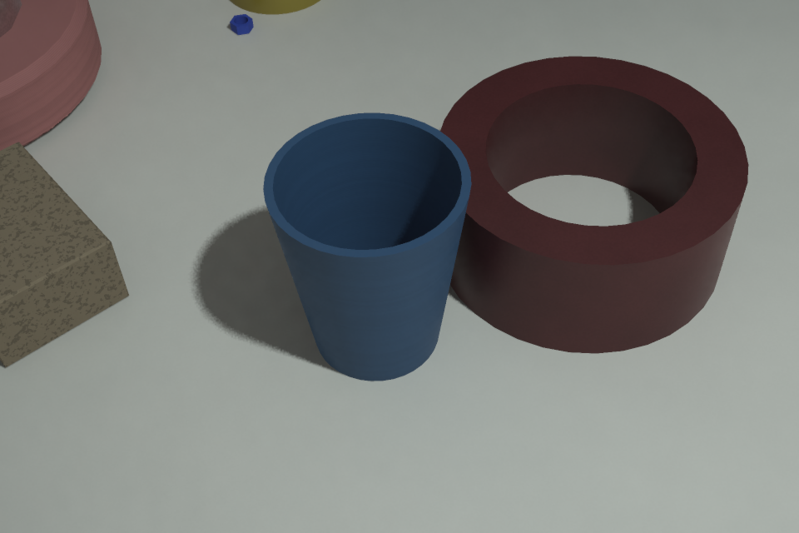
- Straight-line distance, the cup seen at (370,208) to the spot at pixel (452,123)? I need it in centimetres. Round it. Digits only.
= 5
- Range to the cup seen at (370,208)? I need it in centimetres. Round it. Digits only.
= 38
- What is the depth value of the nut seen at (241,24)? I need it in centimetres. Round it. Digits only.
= 51
